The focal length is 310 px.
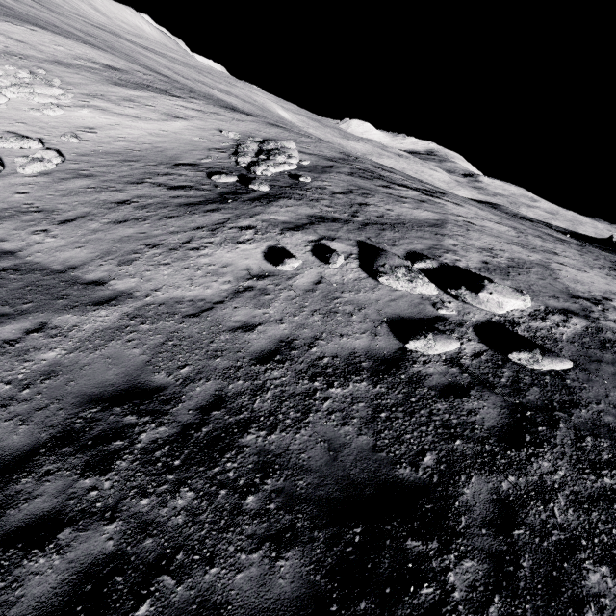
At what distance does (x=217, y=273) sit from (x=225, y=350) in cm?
280

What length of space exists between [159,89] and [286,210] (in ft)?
73.3

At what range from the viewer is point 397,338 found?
6.47m

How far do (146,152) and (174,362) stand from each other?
13874 mm

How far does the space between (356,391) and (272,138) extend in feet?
68.3

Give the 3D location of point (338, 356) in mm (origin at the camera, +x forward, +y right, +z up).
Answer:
(6051, 596, -955)

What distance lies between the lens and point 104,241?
922cm

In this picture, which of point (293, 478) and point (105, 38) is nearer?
point (293, 478)

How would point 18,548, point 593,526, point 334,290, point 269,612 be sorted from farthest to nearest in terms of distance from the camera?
1. point 334,290
2. point 593,526
3. point 18,548
4. point 269,612

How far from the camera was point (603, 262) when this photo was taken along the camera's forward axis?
19.4m

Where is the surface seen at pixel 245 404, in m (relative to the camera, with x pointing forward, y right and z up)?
(5.08, -1.02, -1.59)

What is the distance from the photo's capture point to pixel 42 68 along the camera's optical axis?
20.7 meters

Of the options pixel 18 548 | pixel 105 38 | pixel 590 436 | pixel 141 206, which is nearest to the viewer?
pixel 18 548

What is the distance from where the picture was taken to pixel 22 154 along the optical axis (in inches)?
523

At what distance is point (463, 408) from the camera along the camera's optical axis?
16.9 ft

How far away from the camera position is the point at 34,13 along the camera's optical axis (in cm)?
4916

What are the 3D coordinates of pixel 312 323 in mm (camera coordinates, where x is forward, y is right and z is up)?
(6793, 96, -350)

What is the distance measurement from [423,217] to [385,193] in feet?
8.42

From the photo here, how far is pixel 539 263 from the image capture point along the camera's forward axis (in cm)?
1167

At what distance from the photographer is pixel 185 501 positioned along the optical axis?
3.86 metres

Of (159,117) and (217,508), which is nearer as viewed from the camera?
(217,508)

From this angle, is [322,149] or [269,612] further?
[322,149]

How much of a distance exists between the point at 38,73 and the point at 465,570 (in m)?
31.3
